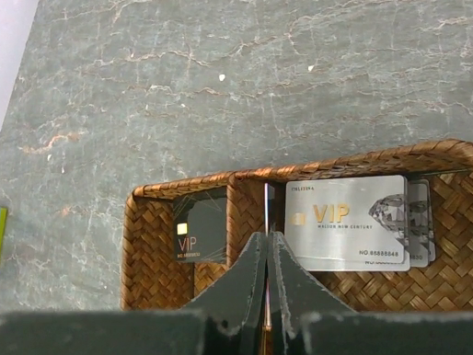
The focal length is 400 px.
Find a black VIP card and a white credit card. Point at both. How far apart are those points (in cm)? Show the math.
Black VIP card: at (199, 207), depth ≈ 31.8 cm
White credit card: at (345, 213), depth ≈ 26.0 cm
Difference in the image plane ≈ 10.6 cm
Depth difference = 31.8 − 26.0 = 5.8 cm
Straight-line distance = √(difference in the image plane² + depth difference²) = √(10.6² + 5.8²) = 12.1 cm
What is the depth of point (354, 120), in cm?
29.9
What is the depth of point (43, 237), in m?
0.540
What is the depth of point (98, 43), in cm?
51.9
